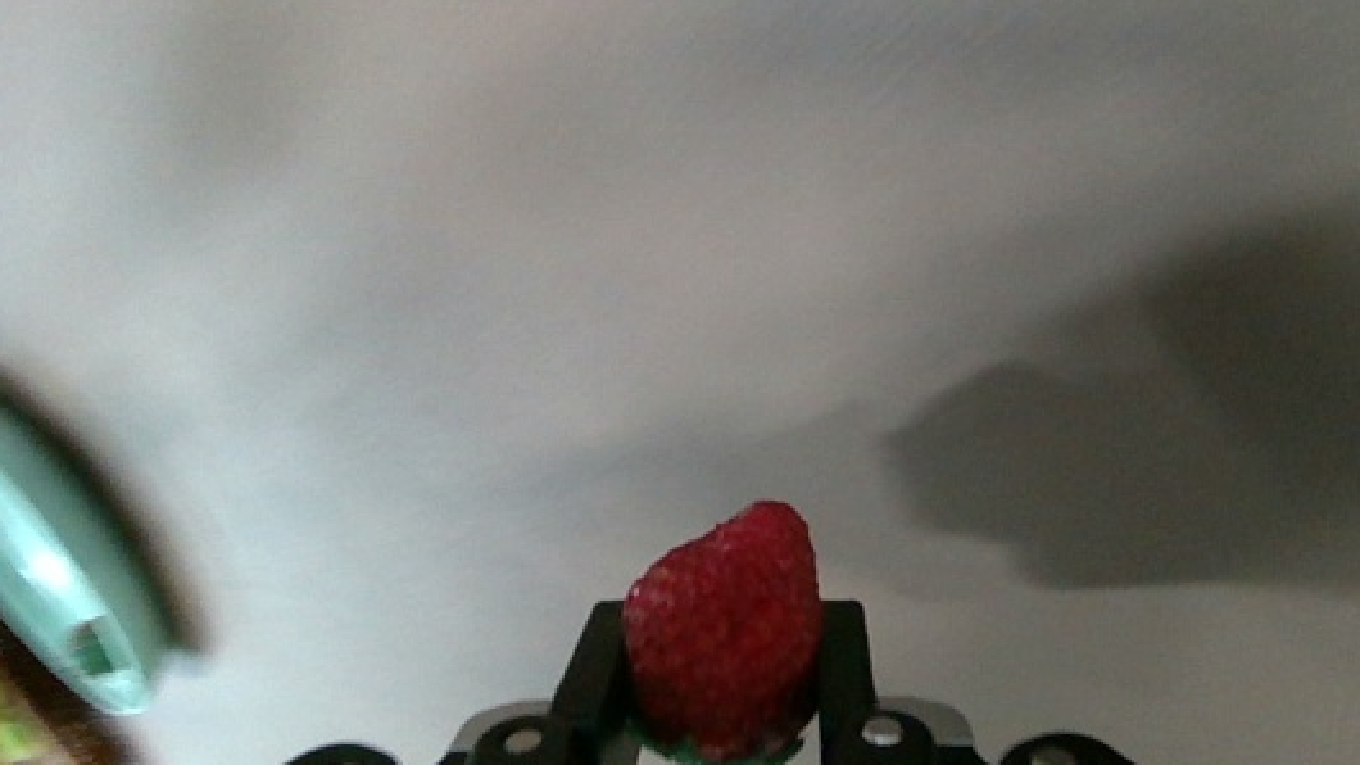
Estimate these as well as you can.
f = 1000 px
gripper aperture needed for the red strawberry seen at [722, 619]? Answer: Maybe 2.7 centimeters.
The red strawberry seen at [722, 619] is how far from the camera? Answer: Estimated at 13.1 centimeters.
